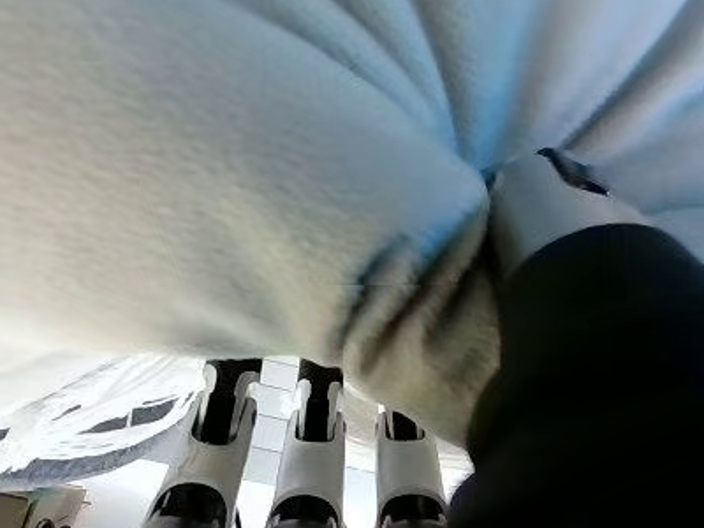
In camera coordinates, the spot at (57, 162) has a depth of 7 centimetres.
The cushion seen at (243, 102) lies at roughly 7 centimetres from the camera.
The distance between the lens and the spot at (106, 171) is 7 centimetres.
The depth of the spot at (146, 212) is 8 centimetres.
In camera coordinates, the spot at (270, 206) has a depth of 7 centimetres.
